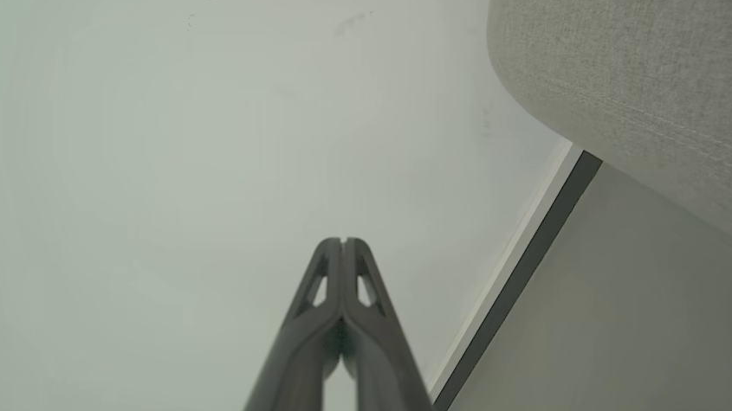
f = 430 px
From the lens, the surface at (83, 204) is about 562 millimeters away.
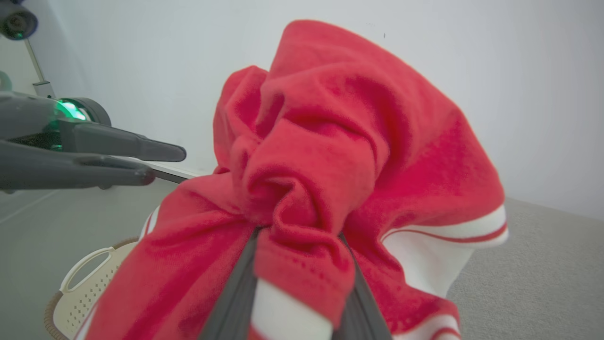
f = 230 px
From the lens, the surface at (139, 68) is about 720 millimeters away.
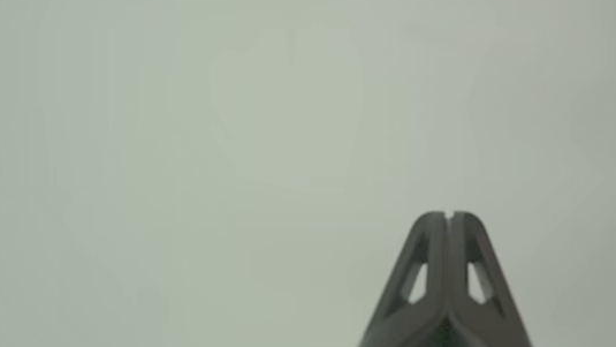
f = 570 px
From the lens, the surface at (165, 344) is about 766 millimeters away.
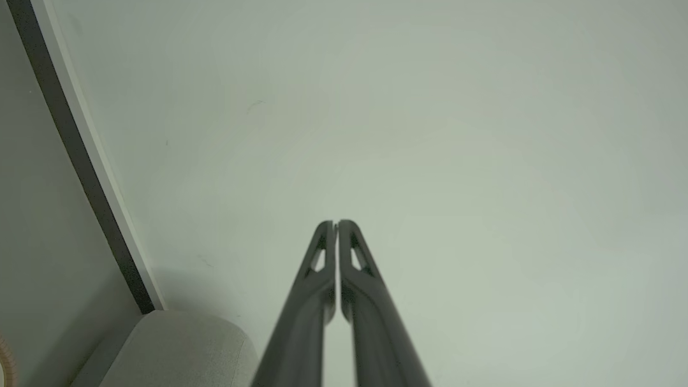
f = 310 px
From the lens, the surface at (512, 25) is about 496 millimeters away.
